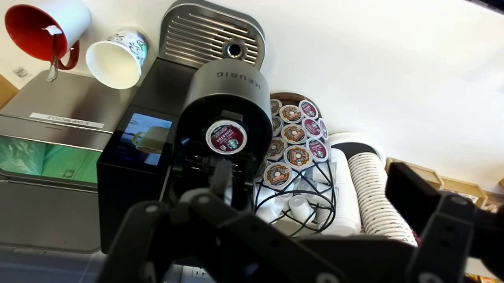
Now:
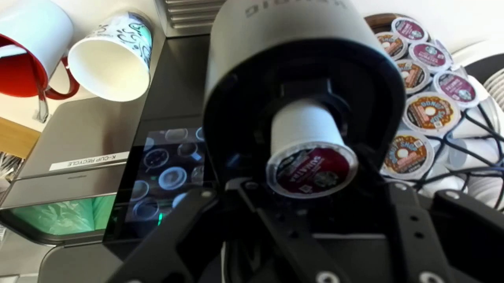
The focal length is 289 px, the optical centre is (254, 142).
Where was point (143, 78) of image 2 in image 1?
[134, 78]
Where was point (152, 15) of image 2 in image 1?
[152, 40]
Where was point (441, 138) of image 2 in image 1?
[298, 171]
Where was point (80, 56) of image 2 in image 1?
[97, 49]
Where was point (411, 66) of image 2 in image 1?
[299, 129]
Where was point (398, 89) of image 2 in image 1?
[269, 130]
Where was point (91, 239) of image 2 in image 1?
[36, 182]
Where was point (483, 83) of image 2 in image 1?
[348, 158]
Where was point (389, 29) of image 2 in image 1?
[297, 104]
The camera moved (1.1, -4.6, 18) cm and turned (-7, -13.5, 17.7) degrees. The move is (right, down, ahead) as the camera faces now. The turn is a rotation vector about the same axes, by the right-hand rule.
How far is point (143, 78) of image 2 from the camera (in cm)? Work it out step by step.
Same point in image 1: (134, 78)
Lens distortion: small
Corrected for the turn = (134, 78) rotated by (7, 13.5, -17.7) degrees = (187, 74)
Disparity in x = 187 - 143 = 44 px
Pixels from centre = 187 - 254 = -67 px
Depth = (focal length × move right - pixels from centre × move ahead) / disparity = (289 × 1.1 - (-67) × 18) / 44 = (317.9 - (-1206)) / 44 = 1523.9 / 44 = 34.6 cm
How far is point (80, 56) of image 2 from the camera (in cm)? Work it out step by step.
Same point in image 1: (97, 49)
Lens distortion: small
Corrected for the turn = (97, 49) rotated by (7, 13.5, -17.7) degrees = (148, 60)
Disparity in x = 148 - 80 = 68 px
Pixels from centre = 148 - 254 = -106 px
Depth = (focal length × move right - pixels from centre × move ahead) / disparity = (289 × 1.1 - (-106) × 18) / 68 = (317.9 - (-1908)) / 68 = 2225.9 / 68 = 32.7 cm
